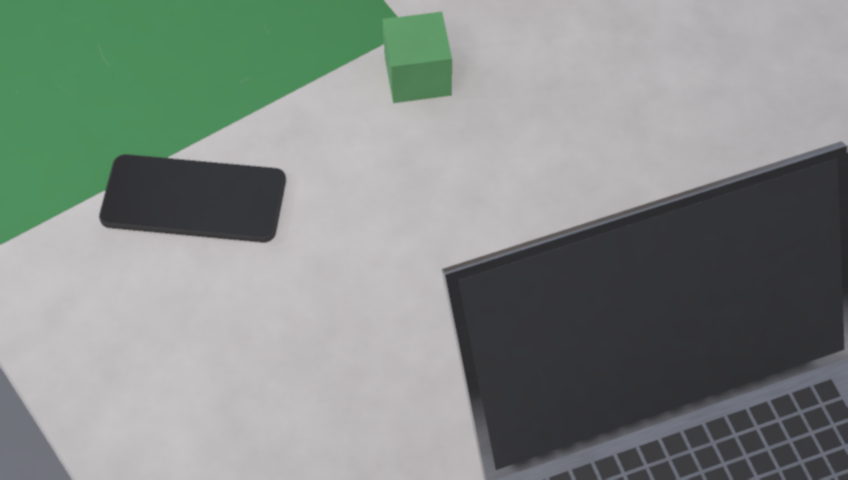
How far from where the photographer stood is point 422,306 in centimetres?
125.8

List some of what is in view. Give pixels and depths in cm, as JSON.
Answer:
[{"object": "cube", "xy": [417, 57], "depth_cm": 132.5}]

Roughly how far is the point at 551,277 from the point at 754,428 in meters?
0.227

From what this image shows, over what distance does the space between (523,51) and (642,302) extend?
1.168ft

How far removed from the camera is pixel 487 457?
115.2 centimetres

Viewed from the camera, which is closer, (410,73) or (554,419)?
(554,419)

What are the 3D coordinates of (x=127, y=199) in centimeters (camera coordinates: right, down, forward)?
(-25.7, -3.5, 130.6)

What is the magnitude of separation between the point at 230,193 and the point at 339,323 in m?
0.158

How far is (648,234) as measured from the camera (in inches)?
43.31

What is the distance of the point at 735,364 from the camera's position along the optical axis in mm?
1183

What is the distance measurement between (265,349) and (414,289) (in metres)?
0.134

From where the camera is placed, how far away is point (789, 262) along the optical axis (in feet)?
3.778

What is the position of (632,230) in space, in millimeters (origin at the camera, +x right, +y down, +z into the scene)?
(151, -7, 1094)

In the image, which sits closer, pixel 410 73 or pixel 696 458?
pixel 696 458

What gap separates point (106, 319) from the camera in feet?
4.117

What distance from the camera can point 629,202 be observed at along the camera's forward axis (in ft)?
4.296

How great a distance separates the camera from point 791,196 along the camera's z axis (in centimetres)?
112.3
